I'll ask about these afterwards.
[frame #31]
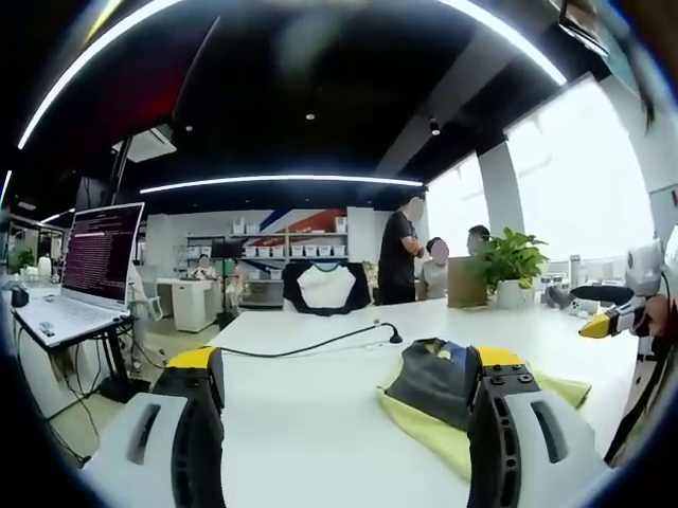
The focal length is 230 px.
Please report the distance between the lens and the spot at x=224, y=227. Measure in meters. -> 4.88
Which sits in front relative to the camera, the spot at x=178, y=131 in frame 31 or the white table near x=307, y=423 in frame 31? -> white table near x=307, y=423 in frame 31
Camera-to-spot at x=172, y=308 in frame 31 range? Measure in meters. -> 2.82
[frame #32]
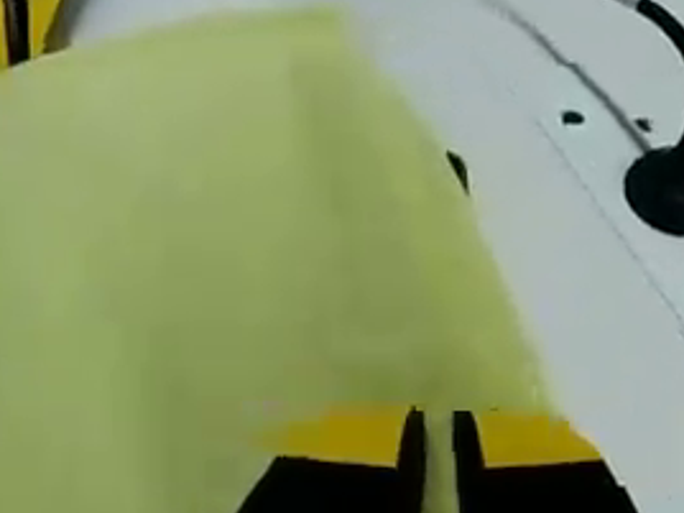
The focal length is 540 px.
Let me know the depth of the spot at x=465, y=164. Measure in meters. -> 0.19
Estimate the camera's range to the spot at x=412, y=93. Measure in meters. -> 0.21
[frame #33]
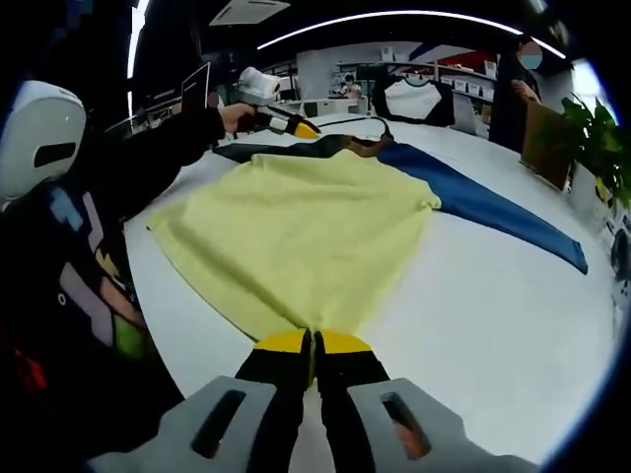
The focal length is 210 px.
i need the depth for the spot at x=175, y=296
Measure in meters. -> 0.15
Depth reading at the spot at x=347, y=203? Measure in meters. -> 0.23
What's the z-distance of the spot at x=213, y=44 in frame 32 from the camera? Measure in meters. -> 0.22
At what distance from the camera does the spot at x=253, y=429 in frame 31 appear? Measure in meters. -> 0.20
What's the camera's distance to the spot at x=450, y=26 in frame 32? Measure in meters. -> 0.25
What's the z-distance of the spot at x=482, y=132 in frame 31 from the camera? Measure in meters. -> 2.39
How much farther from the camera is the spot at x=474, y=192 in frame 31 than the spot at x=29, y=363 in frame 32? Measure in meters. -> 2.88
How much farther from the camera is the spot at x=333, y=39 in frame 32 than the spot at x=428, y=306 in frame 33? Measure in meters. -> 0.10
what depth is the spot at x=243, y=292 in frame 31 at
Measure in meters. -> 4.00
